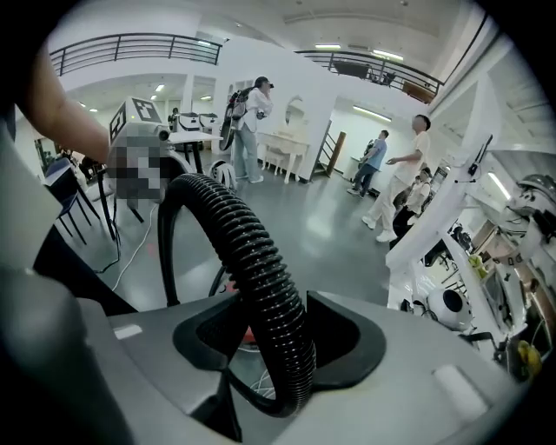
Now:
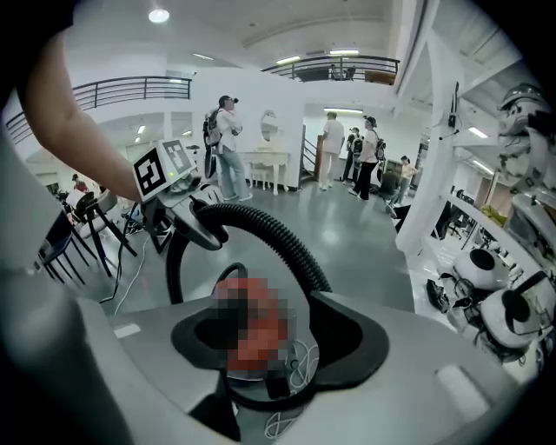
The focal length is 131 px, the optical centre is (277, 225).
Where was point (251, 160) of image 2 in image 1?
[268, 142]
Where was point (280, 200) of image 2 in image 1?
[289, 188]
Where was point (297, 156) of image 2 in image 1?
[316, 150]
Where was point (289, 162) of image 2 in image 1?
[306, 154]
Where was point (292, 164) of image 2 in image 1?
[309, 156]
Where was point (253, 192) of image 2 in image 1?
[264, 175]
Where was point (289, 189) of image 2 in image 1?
[300, 179]
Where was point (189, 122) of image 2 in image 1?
[211, 89]
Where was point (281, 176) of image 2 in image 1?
[296, 166]
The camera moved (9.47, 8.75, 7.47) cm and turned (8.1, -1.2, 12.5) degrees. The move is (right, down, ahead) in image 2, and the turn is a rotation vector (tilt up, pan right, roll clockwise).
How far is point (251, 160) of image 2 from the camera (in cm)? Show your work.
Same point in image 1: (268, 142)
Lens distortion: too large to triangulate
Estimated depth ≈ 228.4 cm
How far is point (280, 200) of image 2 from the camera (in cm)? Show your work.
Same point in image 1: (289, 188)
Lens distortion: small
Corrected for the turn = (289, 188) rotated by (-8.1, 1.2, -12.5) degrees = (285, 205)
Parallax in x = 285 - 280 = 5 px, too small to triangulate
Estimated depth ≈ 219.2 cm
